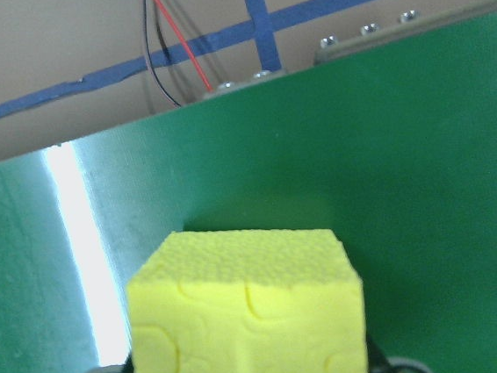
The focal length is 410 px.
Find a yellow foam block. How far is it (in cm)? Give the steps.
Position in the image: (249, 312)
Opposite edges: (129, 313), (363, 313)
Size in the image = 363 - 129 = 234 px
Physical size ≈ 6.0 cm
Depth = focal length · physical size / size in the image = 410 · 6.0 / 234 = 10.5 cm
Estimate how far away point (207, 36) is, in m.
0.22
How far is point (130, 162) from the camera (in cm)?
16.3
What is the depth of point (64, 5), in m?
0.23
